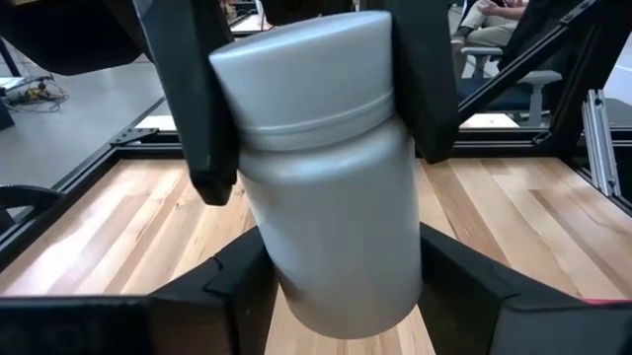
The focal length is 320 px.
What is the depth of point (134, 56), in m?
0.12
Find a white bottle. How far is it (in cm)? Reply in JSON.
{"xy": [328, 158], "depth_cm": 5.7}
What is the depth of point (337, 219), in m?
0.06
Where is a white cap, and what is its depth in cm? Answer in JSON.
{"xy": [306, 73], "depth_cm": 5.0}
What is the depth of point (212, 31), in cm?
6.3
